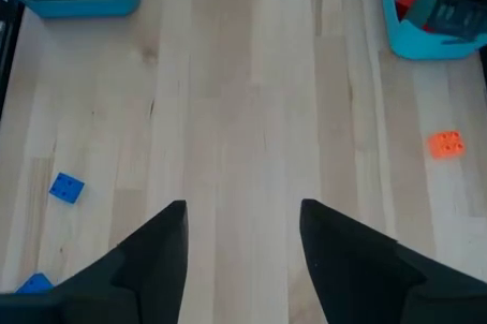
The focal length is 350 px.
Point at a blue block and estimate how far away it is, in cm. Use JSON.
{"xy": [67, 187], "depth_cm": 47.8}
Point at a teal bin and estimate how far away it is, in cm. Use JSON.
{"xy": [415, 43], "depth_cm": 47.3}
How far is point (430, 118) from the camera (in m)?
0.489
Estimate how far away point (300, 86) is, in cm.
51.4
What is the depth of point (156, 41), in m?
0.545
